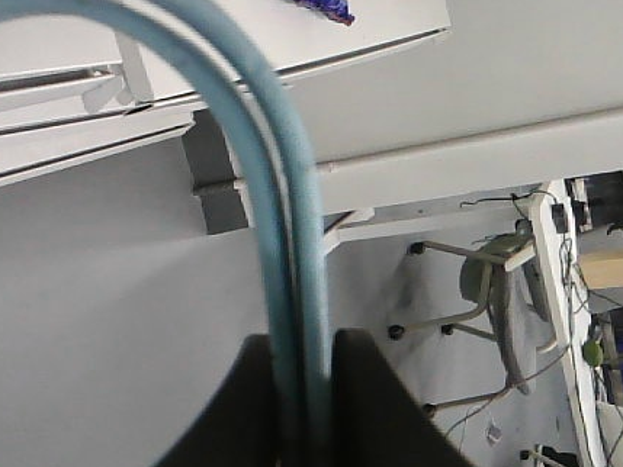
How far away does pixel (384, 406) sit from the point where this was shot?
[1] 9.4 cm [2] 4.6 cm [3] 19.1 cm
1
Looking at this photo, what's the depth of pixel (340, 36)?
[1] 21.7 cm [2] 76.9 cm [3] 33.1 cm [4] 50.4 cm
2
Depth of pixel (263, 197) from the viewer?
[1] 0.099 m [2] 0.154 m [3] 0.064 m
1
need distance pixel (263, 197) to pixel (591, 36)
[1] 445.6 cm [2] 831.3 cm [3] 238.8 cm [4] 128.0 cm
4
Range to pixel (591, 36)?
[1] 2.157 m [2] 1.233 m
2
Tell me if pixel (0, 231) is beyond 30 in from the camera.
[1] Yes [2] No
1
